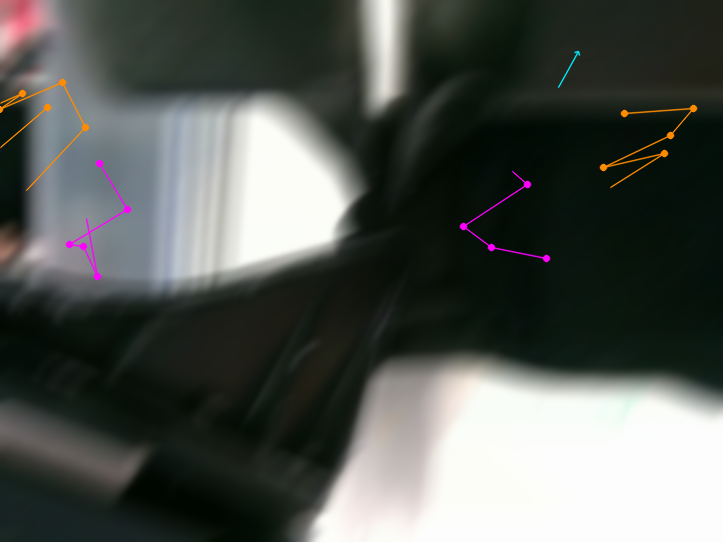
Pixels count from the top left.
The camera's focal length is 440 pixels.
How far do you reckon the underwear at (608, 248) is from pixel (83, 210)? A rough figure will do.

Around 529 mm.

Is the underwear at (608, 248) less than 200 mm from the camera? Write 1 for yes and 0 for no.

1

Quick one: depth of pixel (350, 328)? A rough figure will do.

Around 134 mm.

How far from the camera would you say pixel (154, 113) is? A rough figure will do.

Around 342 mm.

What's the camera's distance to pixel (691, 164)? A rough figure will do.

Around 101 mm.

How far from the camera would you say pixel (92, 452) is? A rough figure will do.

Around 82 mm.

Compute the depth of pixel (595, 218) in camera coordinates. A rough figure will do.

Around 115 mm.

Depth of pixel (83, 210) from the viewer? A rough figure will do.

Around 488 mm.

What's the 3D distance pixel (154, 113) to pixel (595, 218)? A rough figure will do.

Around 334 mm.

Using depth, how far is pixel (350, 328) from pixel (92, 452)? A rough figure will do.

Around 73 mm.

